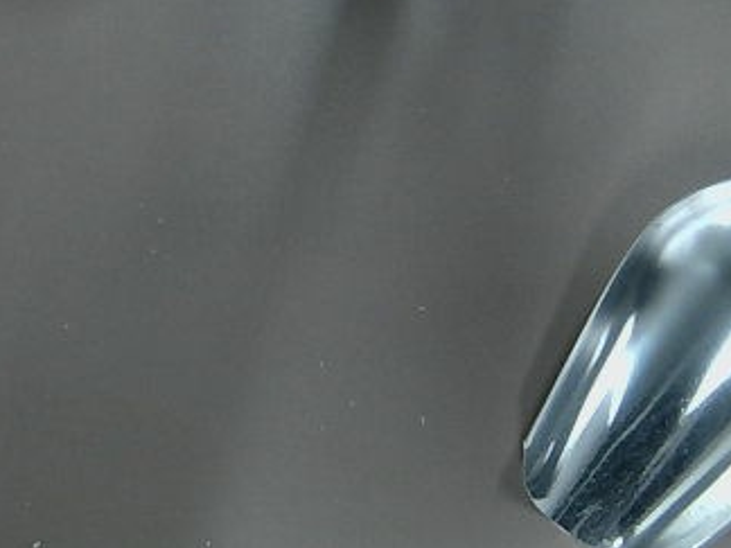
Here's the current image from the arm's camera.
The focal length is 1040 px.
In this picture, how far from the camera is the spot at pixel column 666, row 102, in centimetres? About 42.5 centimetres.
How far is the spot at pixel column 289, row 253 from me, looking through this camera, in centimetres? About 40.1 centimetres.
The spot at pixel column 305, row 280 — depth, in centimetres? About 40.0 centimetres.
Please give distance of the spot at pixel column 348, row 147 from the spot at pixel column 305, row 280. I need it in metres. About 0.055 metres.
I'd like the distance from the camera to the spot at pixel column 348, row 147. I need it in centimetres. About 40.9 centimetres.
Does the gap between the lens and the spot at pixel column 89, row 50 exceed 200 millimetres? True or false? True.
